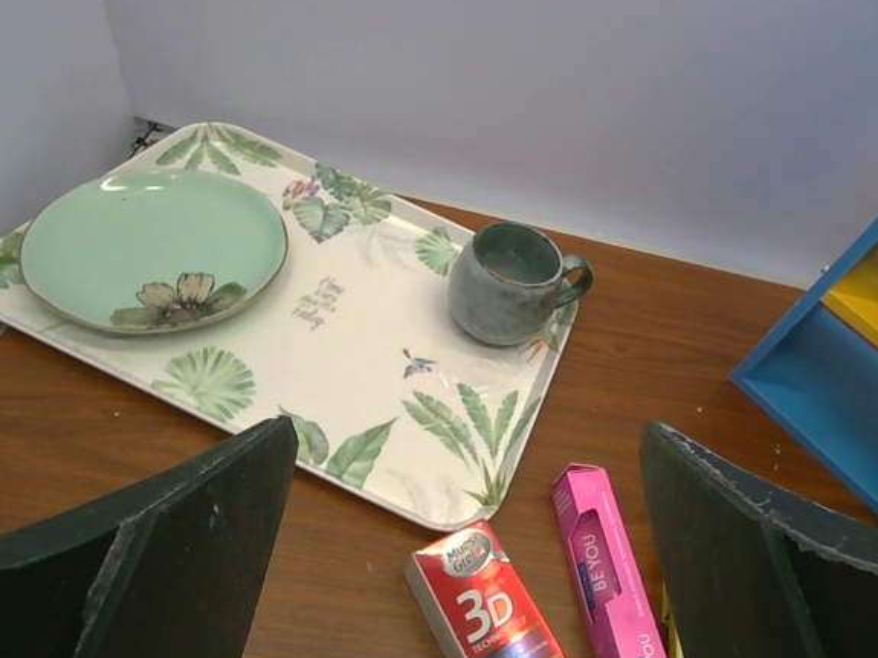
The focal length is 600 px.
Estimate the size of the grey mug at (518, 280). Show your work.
True size ≈ 10.9 cm
Edge pixels: (481, 341), (546, 236)
Size in the image = √((546 − 481)² + (341 − 236)²) = 123 px
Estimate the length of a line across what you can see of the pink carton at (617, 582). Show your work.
True size ≈ 4.7 cm
Edge pixels: (577, 595), (640, 576)
Size in the image = √((640 − 577)² + (595 − 576)²) = 66 px
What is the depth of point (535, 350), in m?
0.556
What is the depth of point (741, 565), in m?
0.089
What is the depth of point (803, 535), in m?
0.079
